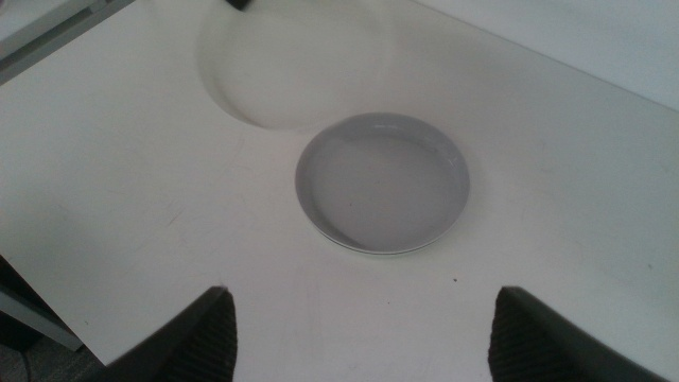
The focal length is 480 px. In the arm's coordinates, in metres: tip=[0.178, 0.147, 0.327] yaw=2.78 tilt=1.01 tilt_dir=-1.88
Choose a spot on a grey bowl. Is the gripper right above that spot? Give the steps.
Grey bowl: pixel (383, 181)
Spot straight below the gripper: below the image
Error right in the image: about 0.015 m
Error up in the image: about 0.277 m
Image right, in the arm's axes = (cos(yaw), sin(yaw)) = (cos(2.78), sin(2.78)) = (-0.935, 0.354)
Image up, in the arm's axes = (-sin(yaw), cos(yaw)) = (-0.354, -0.935)
Move = error right * image right + error up * image up = 0.015 * (-0.935, 0.354) + 0.277 * (-0.354, -0.935) = (-0.112, -0.254) m
Target = tip + move = (0.178, 0.147) + (-0.112, -0.254) = (0.066, -0.107) m
Length of the move = sqrt((-0.112)^2 + (-0.254)^2) = 0.278 m
Lined up (within 0.02 m)? 0.278 >= 0.02, so no
